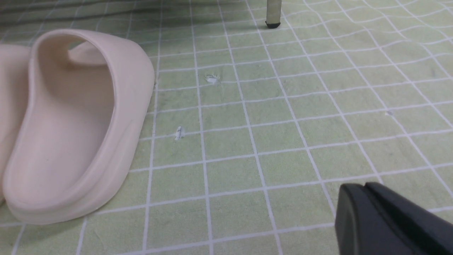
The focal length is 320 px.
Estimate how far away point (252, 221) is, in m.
0.245
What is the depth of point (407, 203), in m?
0.100
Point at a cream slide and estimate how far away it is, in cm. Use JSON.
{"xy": [74, 120], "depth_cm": 31.3}
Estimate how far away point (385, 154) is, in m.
0.285
